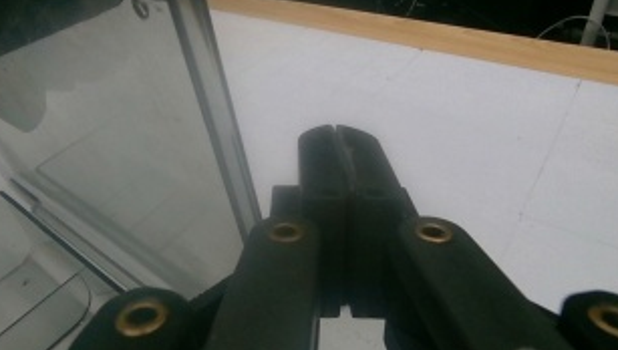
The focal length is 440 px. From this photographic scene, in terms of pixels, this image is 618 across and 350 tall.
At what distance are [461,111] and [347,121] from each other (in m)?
0.078

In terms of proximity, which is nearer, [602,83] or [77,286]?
[77,286]

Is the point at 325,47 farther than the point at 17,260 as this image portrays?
Yes

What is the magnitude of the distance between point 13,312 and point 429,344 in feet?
0.716

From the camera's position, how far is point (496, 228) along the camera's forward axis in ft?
0.721

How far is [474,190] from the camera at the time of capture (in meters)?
0.241

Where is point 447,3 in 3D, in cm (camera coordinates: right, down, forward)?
(54.4, -67.6, 168.7)

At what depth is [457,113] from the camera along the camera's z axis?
0.970ft

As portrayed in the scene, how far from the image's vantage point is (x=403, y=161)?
10.39 inches

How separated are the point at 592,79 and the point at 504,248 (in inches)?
7.10

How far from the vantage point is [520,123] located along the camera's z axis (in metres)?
0.281

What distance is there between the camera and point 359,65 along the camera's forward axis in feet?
1.176

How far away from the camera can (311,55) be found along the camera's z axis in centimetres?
38.2

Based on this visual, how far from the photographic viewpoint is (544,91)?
30.4 centimetres

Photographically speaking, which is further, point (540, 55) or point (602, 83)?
point (540, 55)

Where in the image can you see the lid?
(115,111)

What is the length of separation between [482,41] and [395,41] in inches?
3.11

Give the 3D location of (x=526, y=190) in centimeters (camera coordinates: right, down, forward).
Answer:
(11.7, 0.8, 23.8)
